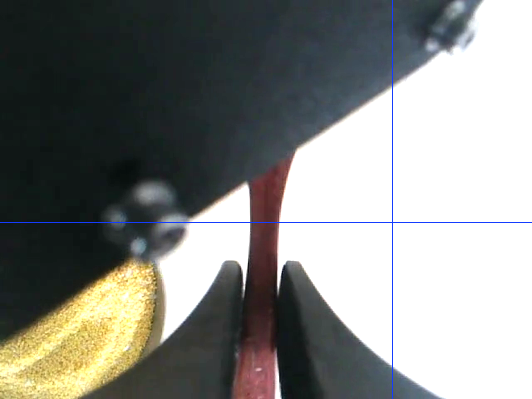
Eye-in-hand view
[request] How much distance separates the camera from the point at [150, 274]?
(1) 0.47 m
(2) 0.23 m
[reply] 2
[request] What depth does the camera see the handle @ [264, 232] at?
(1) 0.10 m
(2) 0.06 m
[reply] 1
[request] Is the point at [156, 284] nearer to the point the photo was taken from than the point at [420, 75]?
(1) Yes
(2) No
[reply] 1
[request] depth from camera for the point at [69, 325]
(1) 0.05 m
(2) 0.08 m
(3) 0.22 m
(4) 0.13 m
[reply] 3
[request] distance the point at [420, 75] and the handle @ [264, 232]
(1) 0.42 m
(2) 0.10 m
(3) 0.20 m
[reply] 1
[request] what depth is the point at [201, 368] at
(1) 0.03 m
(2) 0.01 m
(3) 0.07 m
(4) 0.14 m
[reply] 3
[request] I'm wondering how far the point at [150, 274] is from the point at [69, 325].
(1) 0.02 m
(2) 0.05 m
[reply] 2
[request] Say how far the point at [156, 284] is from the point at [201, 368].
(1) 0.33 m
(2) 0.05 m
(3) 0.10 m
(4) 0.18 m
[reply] 4
